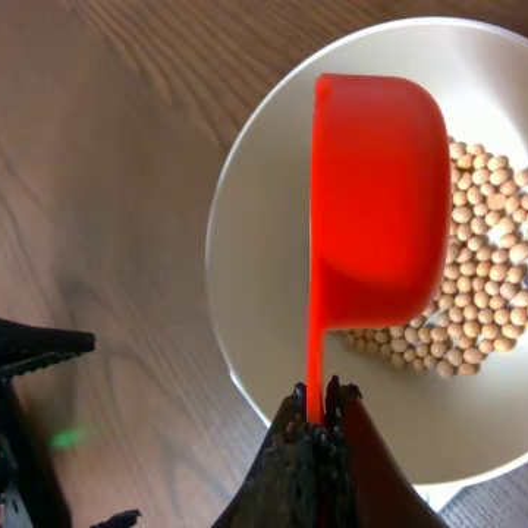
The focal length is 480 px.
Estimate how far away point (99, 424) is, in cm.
43.3
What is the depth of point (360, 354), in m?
0.237
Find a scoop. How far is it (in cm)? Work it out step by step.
Location: (379, 176)
Opposite edges: (310, 248), (445, 250)
Size in pixels = sqrt((445 - 310)^2 + (250 - 248)^2) = 135 px
Real size: about 2.7 cm
Distance = focal length * real size / size in pixels = 480 * 2.7 / 135 = 9.6 cm
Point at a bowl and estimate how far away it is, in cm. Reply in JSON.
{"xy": [467, 426], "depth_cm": 18.2}
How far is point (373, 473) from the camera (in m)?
0.064
